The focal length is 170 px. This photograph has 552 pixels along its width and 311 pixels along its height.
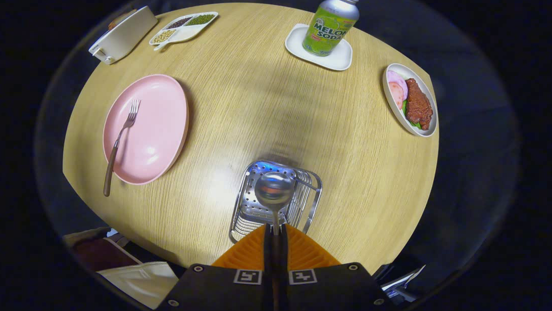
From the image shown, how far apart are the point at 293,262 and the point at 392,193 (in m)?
0.294

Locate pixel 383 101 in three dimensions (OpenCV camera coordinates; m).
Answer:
(0.214, -0.125, 0.265)

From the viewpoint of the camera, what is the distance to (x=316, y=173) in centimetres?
25.0

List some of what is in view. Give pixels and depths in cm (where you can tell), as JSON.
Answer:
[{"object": "fork", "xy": [110, 170]}, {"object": "pink plate", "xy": [156, 137], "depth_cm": 21.9}, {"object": "white box", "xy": [123, 35]}, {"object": "white square coaster", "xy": [343, 59], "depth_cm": 25.3}, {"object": "spoon", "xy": [274, 191]}, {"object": "wire cutlery holder", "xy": [302, 208]}]

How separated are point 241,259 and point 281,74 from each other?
287mm

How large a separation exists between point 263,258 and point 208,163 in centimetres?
18.6

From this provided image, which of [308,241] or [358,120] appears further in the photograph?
[358,120]

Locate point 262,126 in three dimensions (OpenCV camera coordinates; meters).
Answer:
(-0.020, -0.050, 0.243)

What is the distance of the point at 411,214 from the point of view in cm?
27.2

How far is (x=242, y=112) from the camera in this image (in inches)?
9.46

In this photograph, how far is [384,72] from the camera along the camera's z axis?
26.7 cm

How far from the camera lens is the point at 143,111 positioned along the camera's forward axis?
21.3 centimetres

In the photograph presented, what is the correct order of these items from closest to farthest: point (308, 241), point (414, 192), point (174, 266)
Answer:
1. point (308, 241)
2. point (174, 266)
3. point (414, 192)

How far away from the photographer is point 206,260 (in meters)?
0.226

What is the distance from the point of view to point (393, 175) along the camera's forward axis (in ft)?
0.869

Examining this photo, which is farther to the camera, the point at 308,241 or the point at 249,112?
the point at 249,112

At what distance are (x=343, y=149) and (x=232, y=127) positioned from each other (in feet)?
0.590

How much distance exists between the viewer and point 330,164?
0.829 ft
